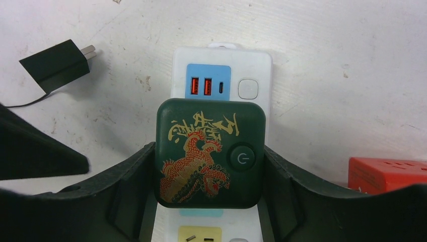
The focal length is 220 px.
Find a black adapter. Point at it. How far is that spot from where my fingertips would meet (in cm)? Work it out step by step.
Where the fingertips would meet: pixel (207, 147), depth ~ 14.9 cm
Black adapter: pixel (53, 64), depth ~ 20.3 cm
Ahead = object depth - fingertip depth = 20.3 - 14.9 = 5.4 cm
Right of the fingertips ~ -14.5 cm
Down from the fingertips ~ -7.1 cm
Total distance = sqrt(ahead**2 + right**2 + down**2) = sqrt(5.4**2 + (-14.5)**2 + (-7.1)**2) = 17.0 cm
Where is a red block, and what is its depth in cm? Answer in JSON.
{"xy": [387, 174], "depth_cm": 12.5}
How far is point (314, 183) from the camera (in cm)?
7.9
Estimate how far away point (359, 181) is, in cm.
15.8
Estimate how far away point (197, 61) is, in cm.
16.8
